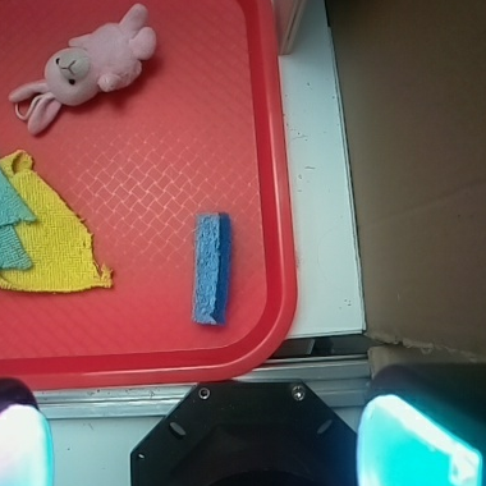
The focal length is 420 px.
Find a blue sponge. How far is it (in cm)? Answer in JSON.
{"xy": [211, 267], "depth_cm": 27.6}
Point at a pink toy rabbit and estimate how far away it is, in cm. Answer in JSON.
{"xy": [88, 64], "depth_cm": 27.8}
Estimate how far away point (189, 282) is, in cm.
29.3
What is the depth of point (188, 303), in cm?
29.2
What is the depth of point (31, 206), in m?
0.290
